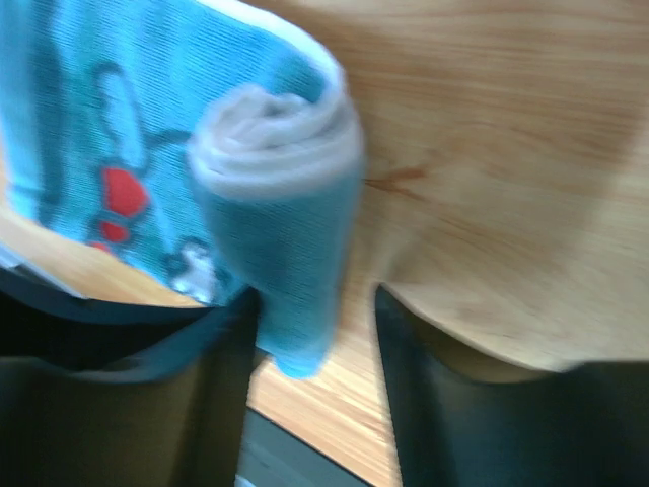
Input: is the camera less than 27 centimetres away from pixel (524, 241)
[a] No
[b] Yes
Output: [b] Yes
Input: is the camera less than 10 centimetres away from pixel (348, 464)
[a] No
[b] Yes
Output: [a] No
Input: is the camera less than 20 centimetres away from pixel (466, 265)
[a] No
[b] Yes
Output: [b] Yes
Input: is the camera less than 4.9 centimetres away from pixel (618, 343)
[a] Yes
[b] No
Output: [b] No
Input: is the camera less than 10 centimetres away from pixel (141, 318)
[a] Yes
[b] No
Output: [b] No
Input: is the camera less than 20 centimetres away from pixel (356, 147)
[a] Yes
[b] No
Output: [a] Yes
